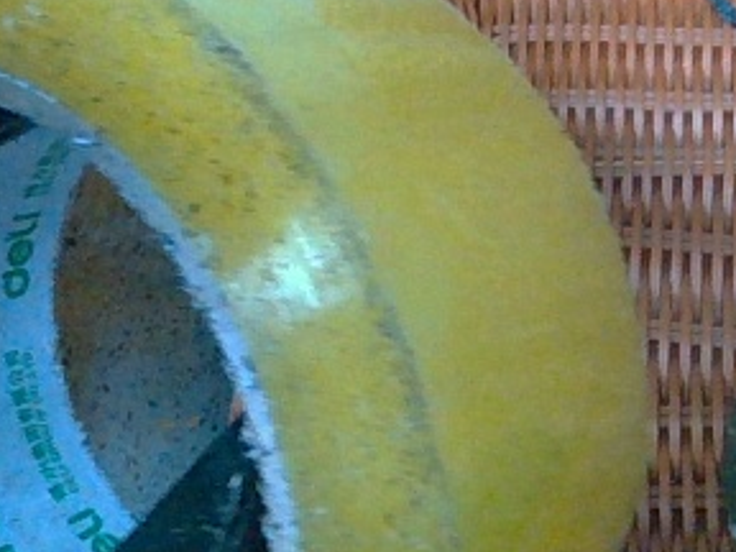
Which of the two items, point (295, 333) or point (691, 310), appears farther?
point (691, 310)

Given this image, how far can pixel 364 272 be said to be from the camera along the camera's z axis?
0.256 ft

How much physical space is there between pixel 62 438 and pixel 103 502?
0.038ft

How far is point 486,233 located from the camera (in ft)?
0.294

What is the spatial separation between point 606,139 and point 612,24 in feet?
0.114

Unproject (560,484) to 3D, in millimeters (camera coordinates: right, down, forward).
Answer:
(17, 18, 92)

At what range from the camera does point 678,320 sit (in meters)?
0.251

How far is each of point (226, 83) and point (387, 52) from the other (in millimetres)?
20

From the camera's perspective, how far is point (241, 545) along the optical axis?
0.081 meters

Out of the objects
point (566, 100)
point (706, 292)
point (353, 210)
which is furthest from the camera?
point (566, 100)

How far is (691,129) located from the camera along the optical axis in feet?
0.865

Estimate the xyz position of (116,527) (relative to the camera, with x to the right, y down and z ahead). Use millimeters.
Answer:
(-38, 38, 160)

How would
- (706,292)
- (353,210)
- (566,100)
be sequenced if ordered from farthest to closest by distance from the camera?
(566,100)
(706,292)
(353,210)

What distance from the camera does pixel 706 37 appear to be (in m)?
0.269

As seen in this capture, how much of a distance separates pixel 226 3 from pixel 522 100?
0.124 ft

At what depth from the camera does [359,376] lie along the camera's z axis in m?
0.079

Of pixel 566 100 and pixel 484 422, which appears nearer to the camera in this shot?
pixel 484 422

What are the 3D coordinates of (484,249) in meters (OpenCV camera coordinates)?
(0.010, -0.002, 0.089)

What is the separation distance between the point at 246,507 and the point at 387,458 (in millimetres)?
12

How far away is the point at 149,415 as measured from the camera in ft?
0.914

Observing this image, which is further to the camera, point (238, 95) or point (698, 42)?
point (698, 42)

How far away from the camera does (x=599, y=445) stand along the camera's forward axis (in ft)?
0.323

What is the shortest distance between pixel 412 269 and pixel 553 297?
0.065 ft
